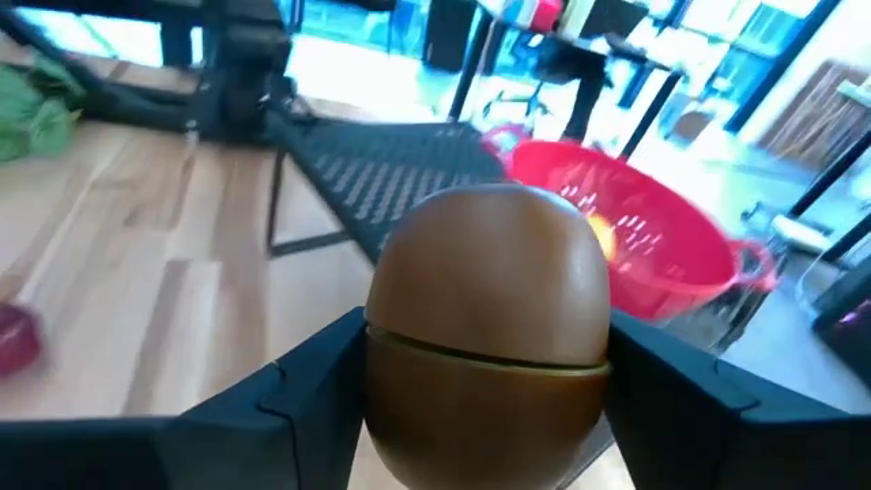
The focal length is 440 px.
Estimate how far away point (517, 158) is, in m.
0.298
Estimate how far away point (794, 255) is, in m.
2.878
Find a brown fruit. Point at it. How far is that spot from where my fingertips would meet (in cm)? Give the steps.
Where the fingertips would meet: pixel (487, 321), depth ≈ 10.9 cm
Brown fruit: pixel (491, 320), depth ≈ 7.4 cm
Ahead = object depth - fingertip depth = 7.4 - 10.9 = -3.5 cm
Right of the fingertips ≈ -0.3 cm
Down from the fingertips ≈ -0.6 cm
Distance = √(ahead² + right² + down²) = √((-3.5)² + (-0.3)² + (-0.6)²) = 3.6 cm
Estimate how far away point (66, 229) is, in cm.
38.4
